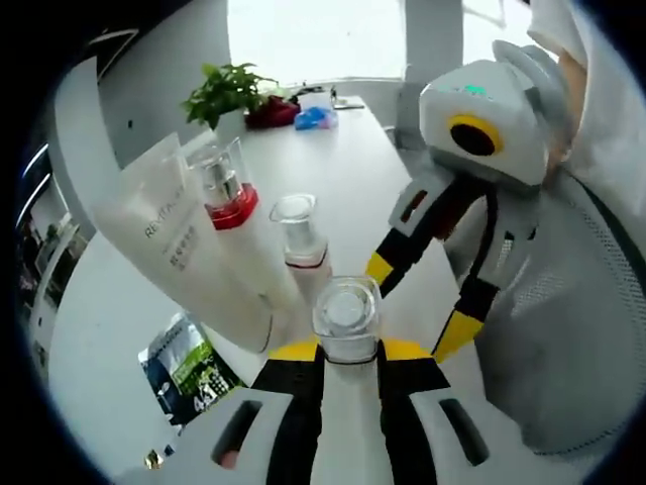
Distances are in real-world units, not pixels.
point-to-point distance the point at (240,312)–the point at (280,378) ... 6.6 cm.
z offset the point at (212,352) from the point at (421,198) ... 3.4 cm.
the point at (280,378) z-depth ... 7.0 cm.
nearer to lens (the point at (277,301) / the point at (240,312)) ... The point at (240,312).
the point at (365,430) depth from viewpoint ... 12.6 cm.
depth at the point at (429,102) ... 7.5 cm.
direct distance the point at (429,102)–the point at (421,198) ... 7.3 cm.
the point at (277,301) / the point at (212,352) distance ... 9.6 cm.
